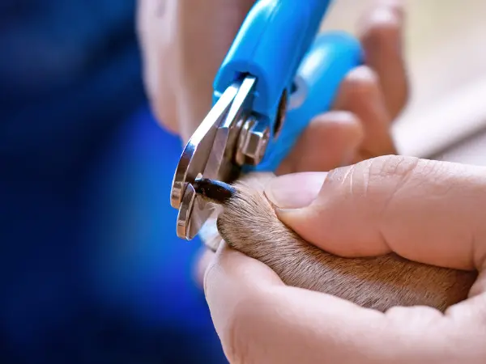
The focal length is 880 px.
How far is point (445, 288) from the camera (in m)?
0.182
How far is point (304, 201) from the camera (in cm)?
19.2
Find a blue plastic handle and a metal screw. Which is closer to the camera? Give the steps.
Blue plastic handle: pixel (315, 90), depth ≈ 24.4 cm
Metal screw: pixel (252, 142), depth ≈ 20.1 cm
Comparison: 20.1 < 24.4
Answer: metal screw
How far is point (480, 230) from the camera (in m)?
0.174
